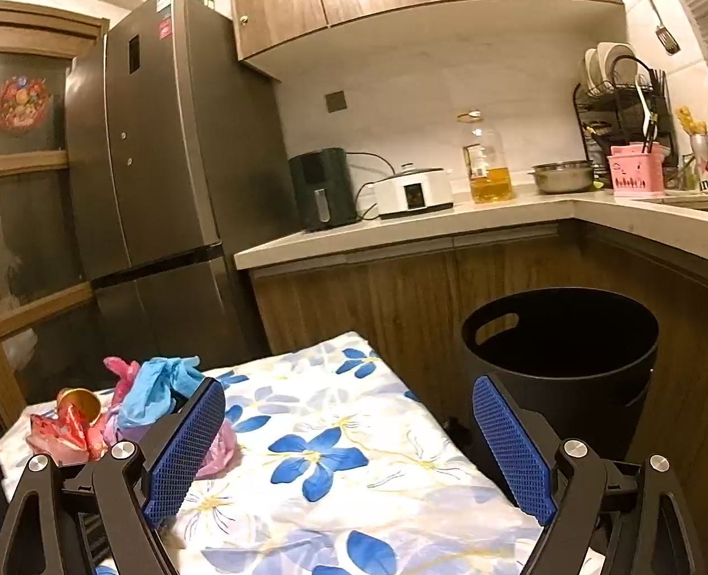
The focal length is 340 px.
What's the camera's distance to the spot at (92, 262)? Report lengths in centimetres. 104.3
What's the camera's distance to the spot at (80, 270)? Report lengths in centimetres. 112.0
What's the camera's distance to the spot at (218, 355)? Report lengths in centimetres. 97.1
What's the camera's distance to the spot at (293, 290)? Report lengths in centimetres. 99.6
What's the camera's distance to the spot at (254, 293)? Report lengths in centimetres. 105.4
What's the camera's distance to the spot at (256, 243)? Report lengths in centimetres. 112.7
Camera distance of the spot at (134, 348)? Report lengths in centimetres. 108.7
